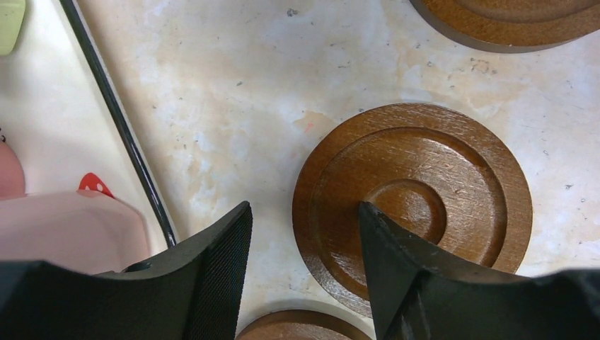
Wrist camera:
Looking at this photo, what's the depth of the spot at (359, 149)? Report lengths in millimetres. A rough figure will do.
147 mm.
Looking at this photo, what's the depth of the spot at (140, 159)? Report lengths in millimetres. A rough figure will do.
163 mm.
Looking at this photo, what's the depth of the spot at (274, 277)? Report lengths in millimetres. A rough figure will do.
175 mm.
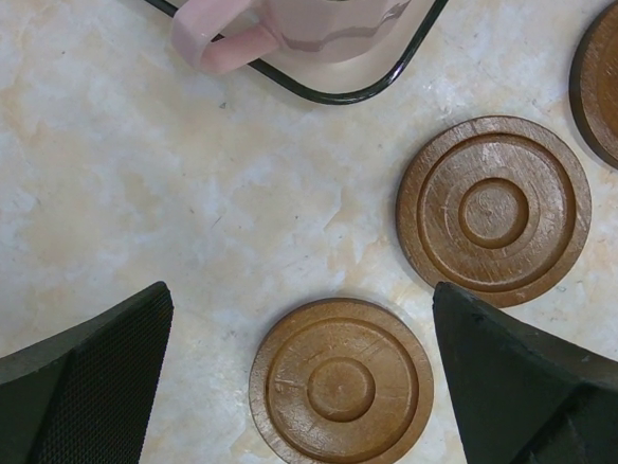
Looking at this photo, what's the depth of the spot at (199, 106)? Report lengths in millimetres. A rough figure will do.
264 mm.
Looking at this photo, what's the depth of the spot at (23, 301)? Report lengths in millimetres. A rough figure will do.
273 mm.
Looking at this photo, what's the depth of the spot at (68, 403)? Report lengths in millimetres. A rough figure will do.
81 mm.
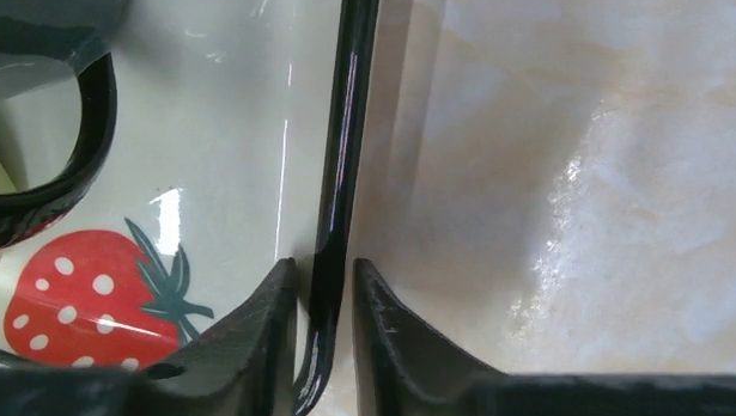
Looking at this photo, what's the depth of the spot at (376, 34)? Report lengths in millimetres. A rough figure will do.
127 mm.
Looking at this photo, what's the depth of the spot at (575, 110)? Report lengths in millimetres. A rough figure will do.
124 mm.
Looking at this photo, what's the depth of the spot at (572, 86)? Report lengths in millimetres. A rough figure will do.
122 mm.
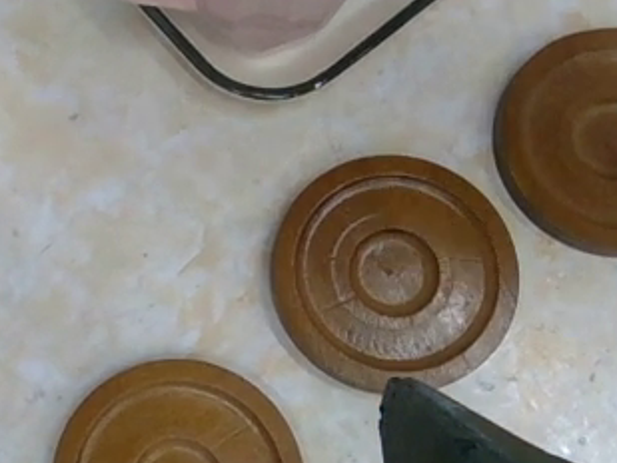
Looking at this photo, what's the depth of the spot at (592, 270)? Report lengths in millimetres. A rough figure will do.
427 mm.
Looking at this photo, what's the depth of the spot at (272, 454)? Report lengths in millimetres. A rough figure will do.
374 mm.
Looking at this photo, what's the depth of the spot at (70, 450)? Report lengths in millimetres. A rough figure will do.
358 mm.
